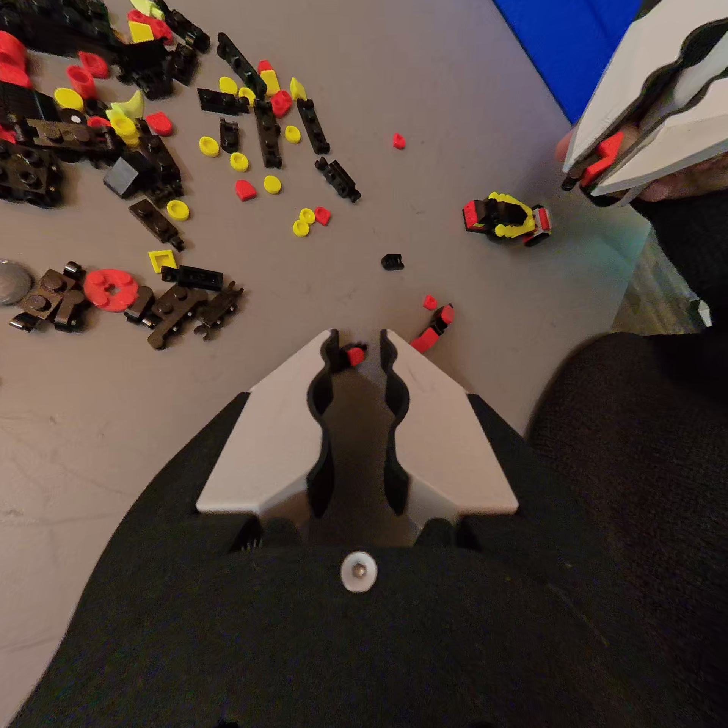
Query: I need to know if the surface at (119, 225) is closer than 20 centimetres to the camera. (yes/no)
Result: Yes
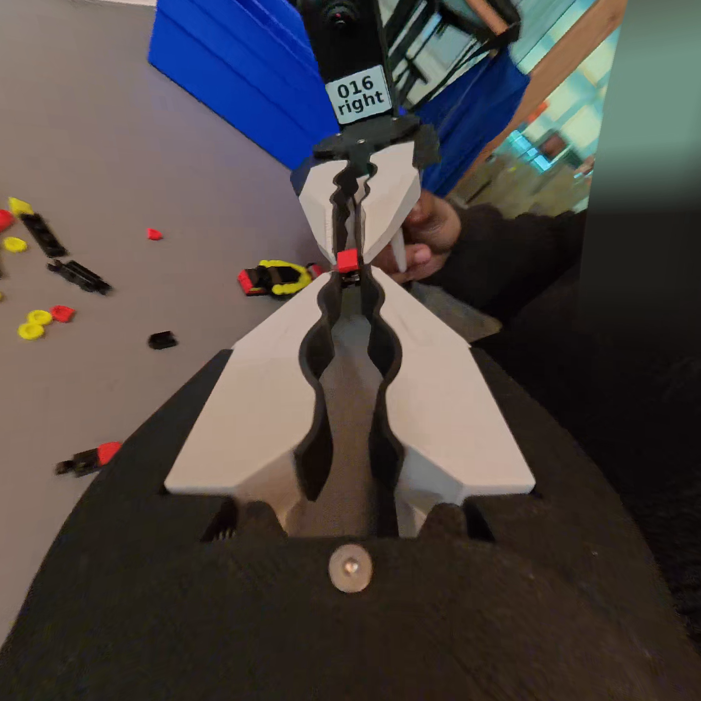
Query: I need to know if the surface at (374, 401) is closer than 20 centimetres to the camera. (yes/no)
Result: No
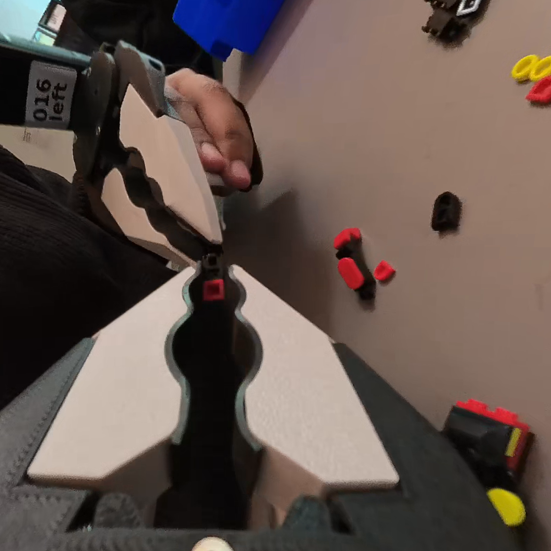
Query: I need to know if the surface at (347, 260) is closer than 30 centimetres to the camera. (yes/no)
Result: Yes
